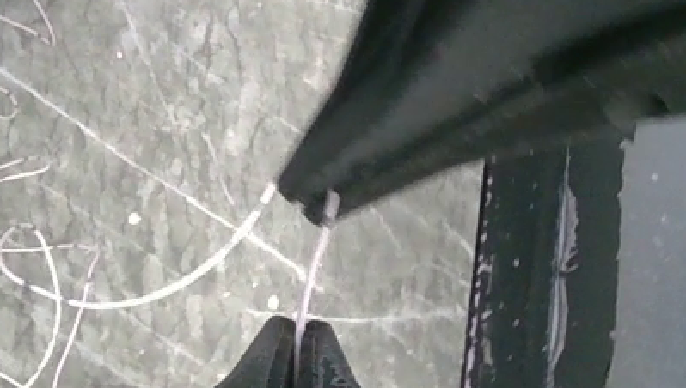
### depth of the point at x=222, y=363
Approximately 42.6 centimeters.

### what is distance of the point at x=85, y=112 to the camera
Approximately 42.6 centimeters.

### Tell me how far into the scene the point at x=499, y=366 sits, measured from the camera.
Approximately 49.2 centimeters.

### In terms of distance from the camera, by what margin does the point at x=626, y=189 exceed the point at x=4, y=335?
Approximately 17.4 centimeters.

